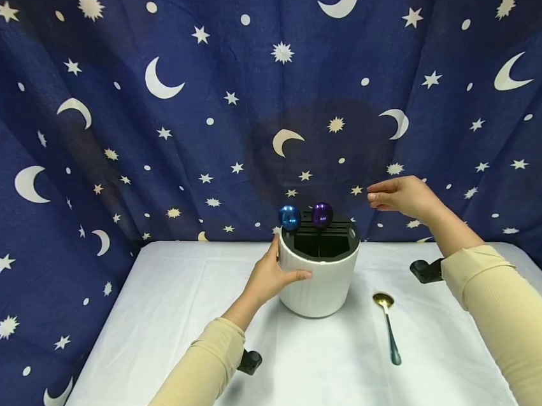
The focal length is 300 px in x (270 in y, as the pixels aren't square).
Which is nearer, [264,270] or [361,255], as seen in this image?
[264,270]

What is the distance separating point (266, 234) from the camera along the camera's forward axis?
761 mm

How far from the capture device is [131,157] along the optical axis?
0.629 meters

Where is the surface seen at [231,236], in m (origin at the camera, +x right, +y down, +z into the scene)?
(-0.103, 0.098, 0.785)

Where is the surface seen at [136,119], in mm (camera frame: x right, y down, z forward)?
(-245, -170, 540)

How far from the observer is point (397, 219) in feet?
2.347

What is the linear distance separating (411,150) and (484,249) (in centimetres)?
27.4

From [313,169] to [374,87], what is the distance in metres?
0.198

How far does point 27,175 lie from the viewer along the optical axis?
1.449ft

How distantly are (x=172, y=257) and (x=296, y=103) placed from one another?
528 mm

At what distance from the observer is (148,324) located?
62.8 centimetres

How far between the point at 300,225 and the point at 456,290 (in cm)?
26.2

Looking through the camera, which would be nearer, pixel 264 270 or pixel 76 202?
pixel 264 270

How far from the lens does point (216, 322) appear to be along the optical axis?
43.0 cm

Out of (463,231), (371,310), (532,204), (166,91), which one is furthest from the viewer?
(532,204)

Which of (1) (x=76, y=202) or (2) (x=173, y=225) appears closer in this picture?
(1) (x=76, y=202)

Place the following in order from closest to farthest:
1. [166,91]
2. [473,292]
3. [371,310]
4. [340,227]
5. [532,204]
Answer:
1. [473,292]
2. [166,91]
3. [340,227]
4. [371,310]
5. [532,204]

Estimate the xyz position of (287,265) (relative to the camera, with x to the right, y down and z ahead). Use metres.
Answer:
(0.030, 0.125, 0.540)

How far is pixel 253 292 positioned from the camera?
478 mm

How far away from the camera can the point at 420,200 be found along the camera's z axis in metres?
0.415

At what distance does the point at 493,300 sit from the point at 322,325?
37.5 cm

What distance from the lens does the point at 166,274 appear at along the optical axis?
73.0 cm

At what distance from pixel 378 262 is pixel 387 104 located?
41.9 centimetres
